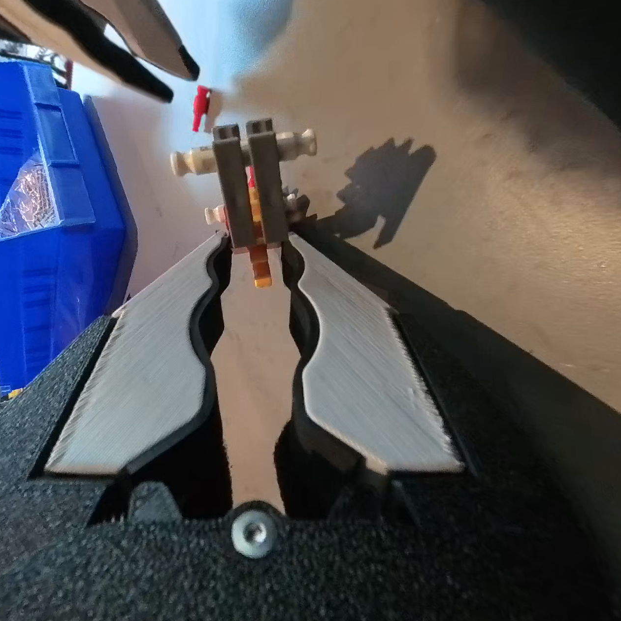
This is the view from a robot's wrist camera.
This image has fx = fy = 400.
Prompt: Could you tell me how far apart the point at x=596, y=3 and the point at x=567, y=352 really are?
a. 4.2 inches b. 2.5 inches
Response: b

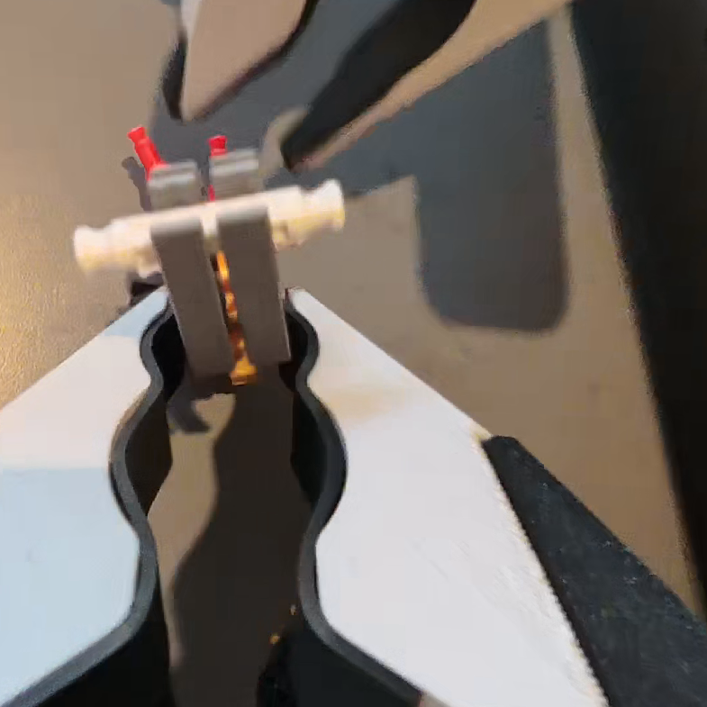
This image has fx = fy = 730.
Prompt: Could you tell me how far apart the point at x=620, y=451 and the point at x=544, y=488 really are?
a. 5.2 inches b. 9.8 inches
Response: a

